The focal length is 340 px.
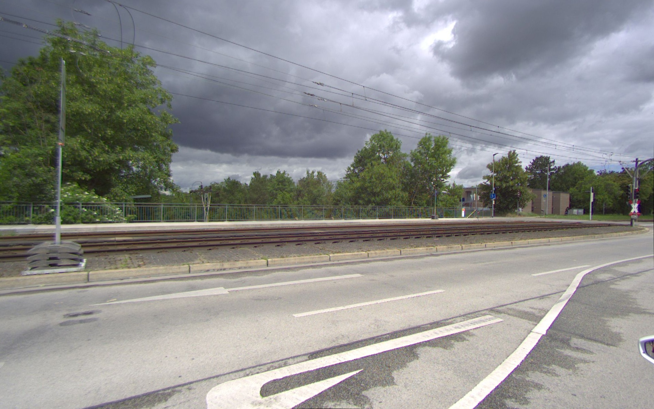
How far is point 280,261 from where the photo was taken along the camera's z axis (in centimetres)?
854

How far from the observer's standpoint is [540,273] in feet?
25.1

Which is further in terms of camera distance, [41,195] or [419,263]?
[41,195]

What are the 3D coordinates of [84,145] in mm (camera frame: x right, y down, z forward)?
(-14740, -3549, 20158)

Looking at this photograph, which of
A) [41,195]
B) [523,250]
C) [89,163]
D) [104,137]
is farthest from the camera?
[104,137]

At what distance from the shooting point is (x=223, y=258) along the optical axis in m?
7.97

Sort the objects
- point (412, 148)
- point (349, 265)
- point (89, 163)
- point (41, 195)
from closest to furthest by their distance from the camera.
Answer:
point (349, 265) < point (41, 195) < point (89, 163) < point (412, 148)

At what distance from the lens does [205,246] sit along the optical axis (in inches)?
408

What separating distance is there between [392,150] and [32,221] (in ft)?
122

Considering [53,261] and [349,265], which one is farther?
[349,265]

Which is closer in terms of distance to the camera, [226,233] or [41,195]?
[226,233]

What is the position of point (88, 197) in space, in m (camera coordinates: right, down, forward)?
(-14.09, -0.54, 19.63)

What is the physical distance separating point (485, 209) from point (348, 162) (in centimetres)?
2256

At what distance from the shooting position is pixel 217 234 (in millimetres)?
12630

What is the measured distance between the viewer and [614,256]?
10.7 metres

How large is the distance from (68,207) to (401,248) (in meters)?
18.6

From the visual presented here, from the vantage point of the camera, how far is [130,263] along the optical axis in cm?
720

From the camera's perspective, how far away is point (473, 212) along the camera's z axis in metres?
46.4

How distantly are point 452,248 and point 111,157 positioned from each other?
2108cm

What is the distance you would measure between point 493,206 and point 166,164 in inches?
1814

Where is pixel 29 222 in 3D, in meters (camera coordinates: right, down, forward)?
(-15.65, 0.78, 17.48)

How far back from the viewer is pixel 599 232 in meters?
19.1

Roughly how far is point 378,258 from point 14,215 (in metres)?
19.9
